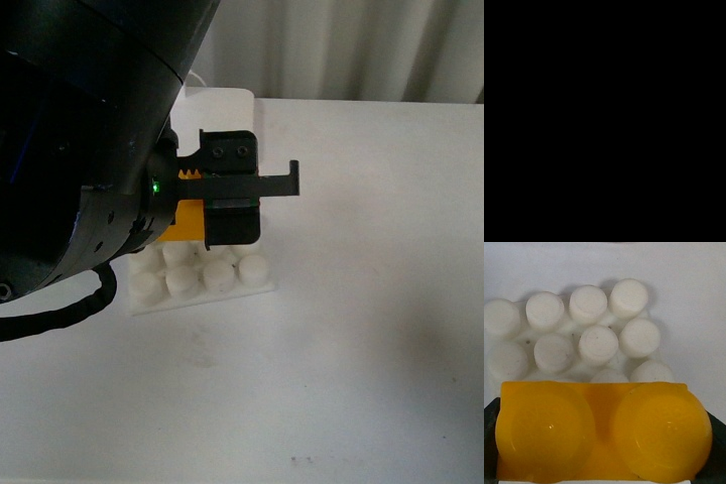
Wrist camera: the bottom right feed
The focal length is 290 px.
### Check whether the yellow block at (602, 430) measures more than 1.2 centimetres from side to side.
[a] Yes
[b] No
[a]

